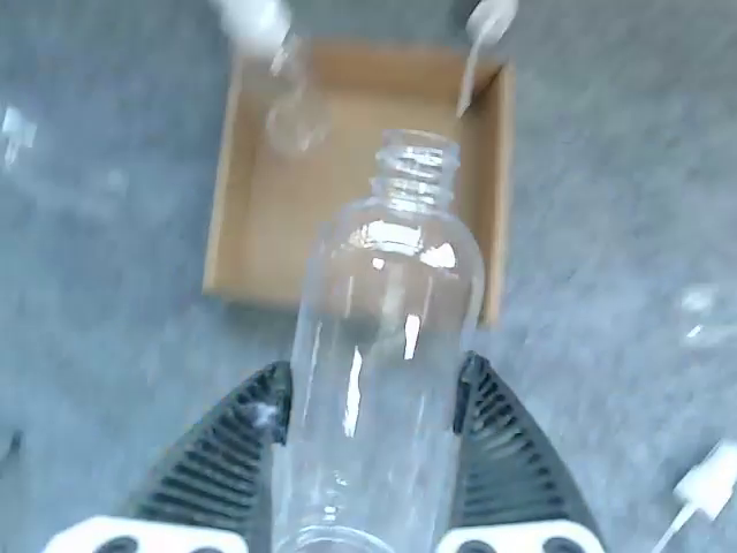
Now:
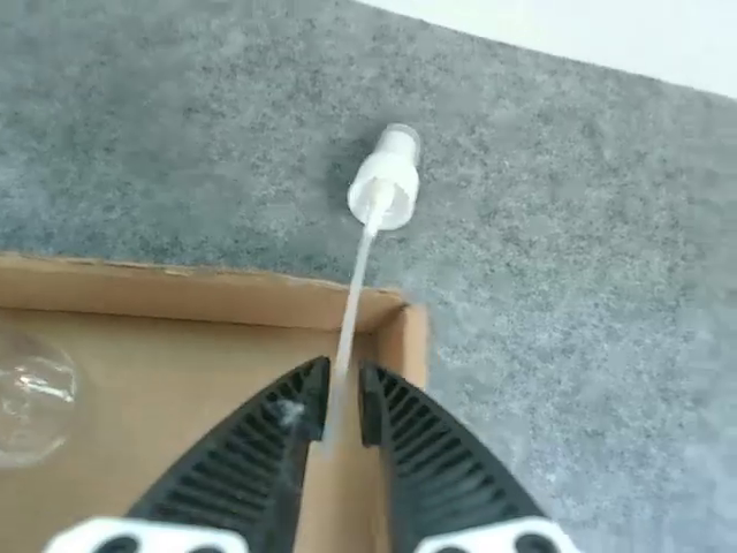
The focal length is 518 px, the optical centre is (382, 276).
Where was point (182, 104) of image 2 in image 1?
out of view
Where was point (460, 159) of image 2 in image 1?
out of view
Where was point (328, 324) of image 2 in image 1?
[459, 88]
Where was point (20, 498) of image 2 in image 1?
[302, 169]
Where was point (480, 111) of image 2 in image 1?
out of view
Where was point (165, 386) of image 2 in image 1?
[370, 119]
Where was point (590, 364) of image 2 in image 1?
[609, 119]
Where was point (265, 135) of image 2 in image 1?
out of view
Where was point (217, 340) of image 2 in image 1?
[396, 97]
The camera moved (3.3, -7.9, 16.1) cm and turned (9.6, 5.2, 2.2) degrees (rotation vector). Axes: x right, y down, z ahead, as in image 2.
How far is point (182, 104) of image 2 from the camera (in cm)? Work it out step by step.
Match in image 1: out of view, so can't triangulate
Depth by eye ≈ 21.0 cm
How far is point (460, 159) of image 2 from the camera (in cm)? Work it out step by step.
Match in image 1: out of view, so can't triangulate
Depth by eye ≈ 21.5 cm
